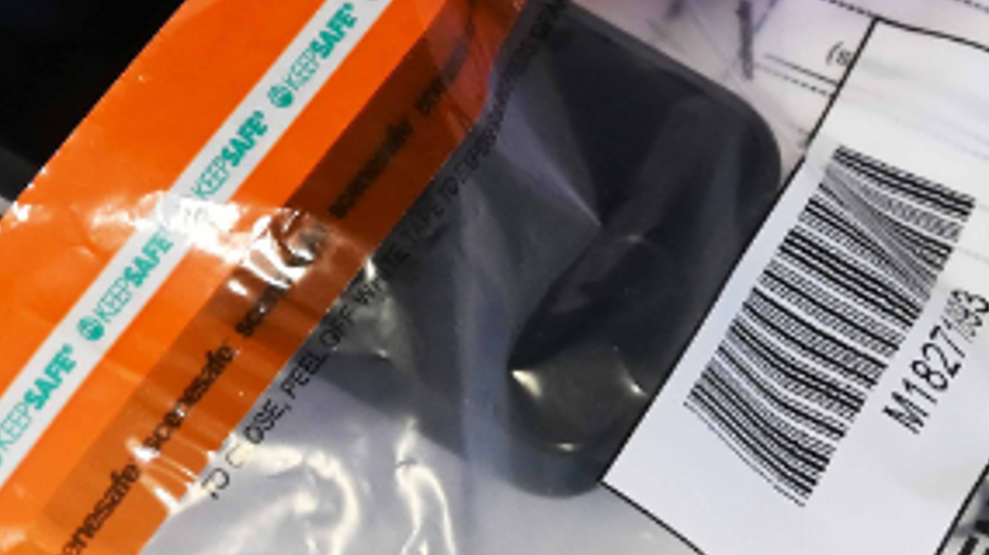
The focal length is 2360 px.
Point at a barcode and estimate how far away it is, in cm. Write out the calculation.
Position in the image: (827, 317)
Endpoints: (747, 459), (910, 175)
Size in pixels = √((910 - 747)² + (459 - 175)²) = 327 px
Actual size ≈ 4.6 cm
Distance from the camera = focal length × actual size / size in pixels = 2360 × 4.6 / 327 = 33.2 cm
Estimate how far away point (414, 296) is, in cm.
32.6
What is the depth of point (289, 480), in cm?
32.1
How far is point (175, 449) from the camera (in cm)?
31.4
